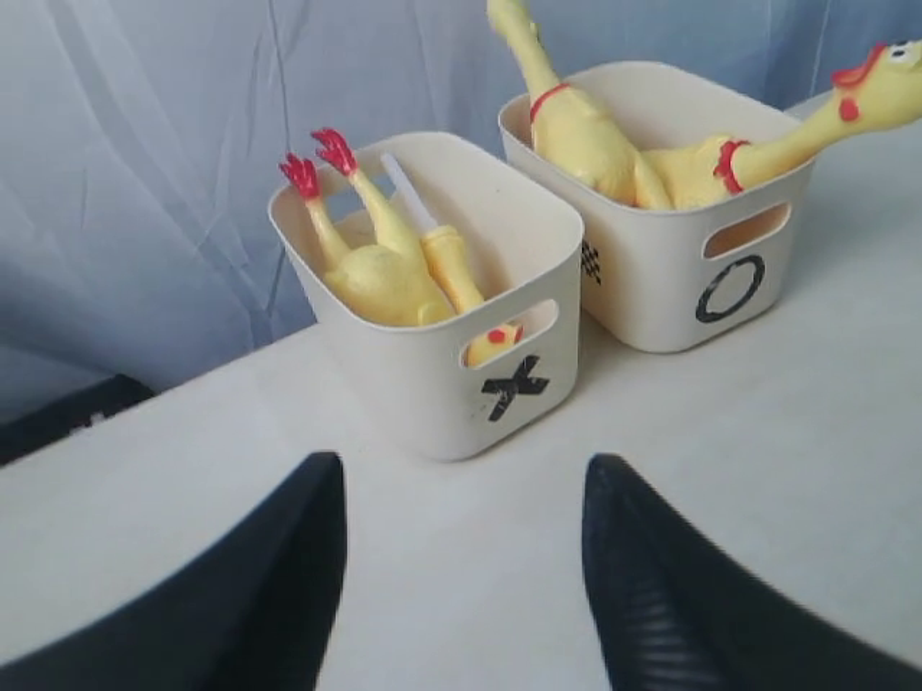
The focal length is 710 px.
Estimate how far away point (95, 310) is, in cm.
78.3
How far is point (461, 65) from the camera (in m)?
0.78
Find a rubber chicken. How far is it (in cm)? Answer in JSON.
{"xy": [574, 133], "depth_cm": 59.7}
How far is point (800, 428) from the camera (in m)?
0.52
